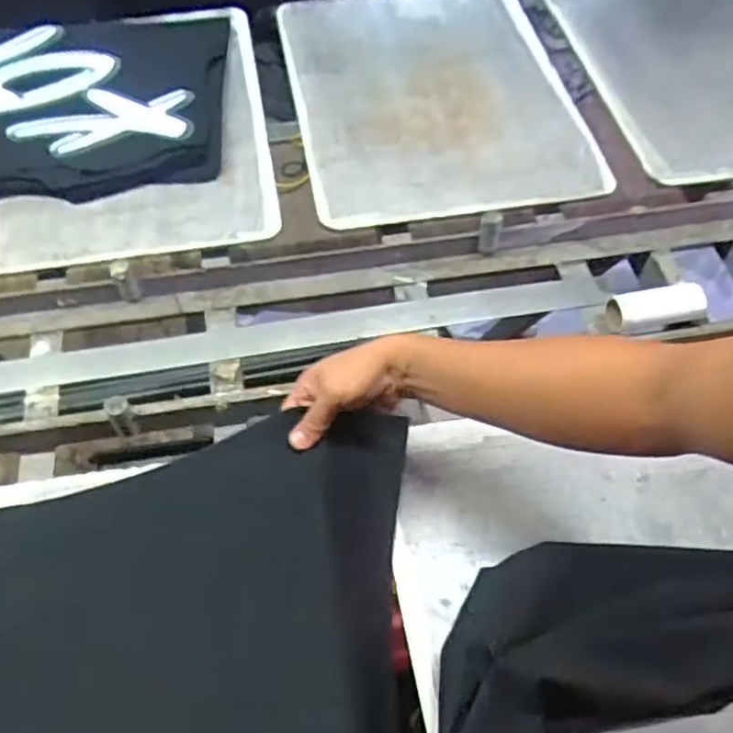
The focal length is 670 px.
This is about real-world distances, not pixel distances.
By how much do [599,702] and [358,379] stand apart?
337 mm

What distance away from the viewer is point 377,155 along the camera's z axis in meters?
1.004

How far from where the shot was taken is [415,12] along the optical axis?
124.8 cm

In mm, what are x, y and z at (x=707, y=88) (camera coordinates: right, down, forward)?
(536, -433, 1146)

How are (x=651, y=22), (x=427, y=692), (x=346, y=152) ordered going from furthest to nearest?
(x=651, y=22) > (x=346, y=152) > (x=427, y=692)

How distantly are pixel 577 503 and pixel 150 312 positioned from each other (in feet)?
1.822

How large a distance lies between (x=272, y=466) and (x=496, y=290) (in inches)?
15.08

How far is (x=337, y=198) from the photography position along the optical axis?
945 millimetres

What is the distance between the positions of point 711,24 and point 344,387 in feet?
3.774

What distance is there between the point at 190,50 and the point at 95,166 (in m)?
0.355

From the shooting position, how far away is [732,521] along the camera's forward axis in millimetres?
675

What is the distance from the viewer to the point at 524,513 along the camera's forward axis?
2.198ft

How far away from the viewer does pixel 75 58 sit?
1.097 metres

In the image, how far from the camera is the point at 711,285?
5.437ft

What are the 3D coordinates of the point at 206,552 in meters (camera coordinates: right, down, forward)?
(-0.158, 0.184, 0.636)

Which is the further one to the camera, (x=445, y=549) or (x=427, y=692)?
(x=445, y=549)

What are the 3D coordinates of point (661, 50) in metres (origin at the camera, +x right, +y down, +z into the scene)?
(0.488, -0.519, 1.210)

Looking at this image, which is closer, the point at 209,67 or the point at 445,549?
the point at 445,549

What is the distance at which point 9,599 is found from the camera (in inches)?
23.09

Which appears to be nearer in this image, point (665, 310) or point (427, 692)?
point (427, 692)

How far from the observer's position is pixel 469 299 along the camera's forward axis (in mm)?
856

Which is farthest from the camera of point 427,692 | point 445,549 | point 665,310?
point 665,310

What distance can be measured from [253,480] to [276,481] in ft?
0.071
